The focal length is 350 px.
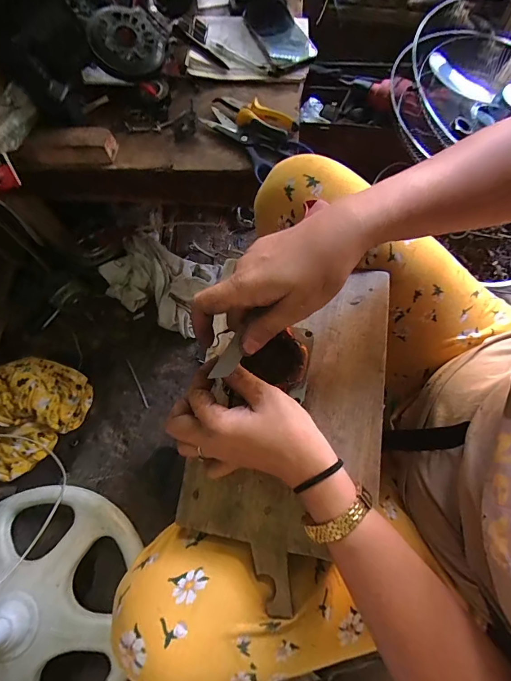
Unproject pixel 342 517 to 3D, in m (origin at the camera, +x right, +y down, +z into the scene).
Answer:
(0.061, 0.125, 0.244)

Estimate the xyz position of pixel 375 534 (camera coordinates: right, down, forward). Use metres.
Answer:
(0.087, 0.141, 0.250)

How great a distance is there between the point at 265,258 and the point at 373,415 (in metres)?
0.182

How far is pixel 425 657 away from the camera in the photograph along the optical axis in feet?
0.719

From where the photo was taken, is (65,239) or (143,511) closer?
(143,511)

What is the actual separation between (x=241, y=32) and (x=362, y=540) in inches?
32.02

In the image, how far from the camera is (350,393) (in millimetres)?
334

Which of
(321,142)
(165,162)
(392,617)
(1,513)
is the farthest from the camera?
(321,142)

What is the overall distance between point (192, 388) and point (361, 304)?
0.195 m

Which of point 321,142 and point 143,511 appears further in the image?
point 321,142

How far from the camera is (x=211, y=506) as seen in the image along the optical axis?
314 millimetres

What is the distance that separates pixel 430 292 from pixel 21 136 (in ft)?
2.056

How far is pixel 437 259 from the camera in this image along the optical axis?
385 mm

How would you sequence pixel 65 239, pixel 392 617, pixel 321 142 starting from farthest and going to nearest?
pixel 321 142 > pixel 65 239 > pixel 392 617

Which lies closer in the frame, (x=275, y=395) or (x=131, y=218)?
(x=275, y=395)

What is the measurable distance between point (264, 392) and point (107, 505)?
0.590m

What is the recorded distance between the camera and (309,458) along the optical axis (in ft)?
0.839

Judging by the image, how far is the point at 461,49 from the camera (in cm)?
78.6

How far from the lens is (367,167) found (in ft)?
3.083

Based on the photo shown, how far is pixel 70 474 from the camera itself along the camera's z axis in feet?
2.451

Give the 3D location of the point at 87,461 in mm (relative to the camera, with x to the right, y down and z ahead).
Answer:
(-361, 260, 755)

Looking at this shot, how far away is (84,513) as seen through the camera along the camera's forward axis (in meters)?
0.683

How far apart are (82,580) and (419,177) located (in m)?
0.856
